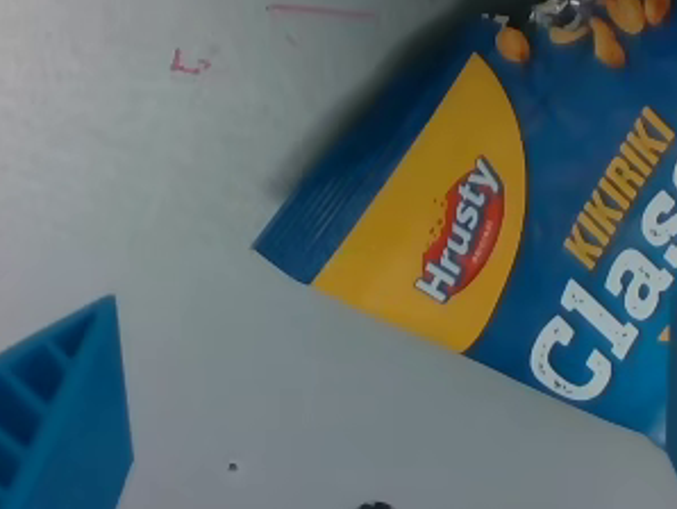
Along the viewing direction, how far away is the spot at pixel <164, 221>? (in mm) About 458 mm.
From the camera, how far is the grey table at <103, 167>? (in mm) About 450 mm.
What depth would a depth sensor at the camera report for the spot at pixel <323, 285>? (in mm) About 434 mm.
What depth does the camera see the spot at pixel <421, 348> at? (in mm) About 479 mm.
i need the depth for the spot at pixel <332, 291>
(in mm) About 435 mm.
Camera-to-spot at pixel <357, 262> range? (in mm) About 431 mm.
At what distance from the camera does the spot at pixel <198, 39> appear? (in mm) About 431 mm.
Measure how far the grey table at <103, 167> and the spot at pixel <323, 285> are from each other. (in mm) About 83 mm.
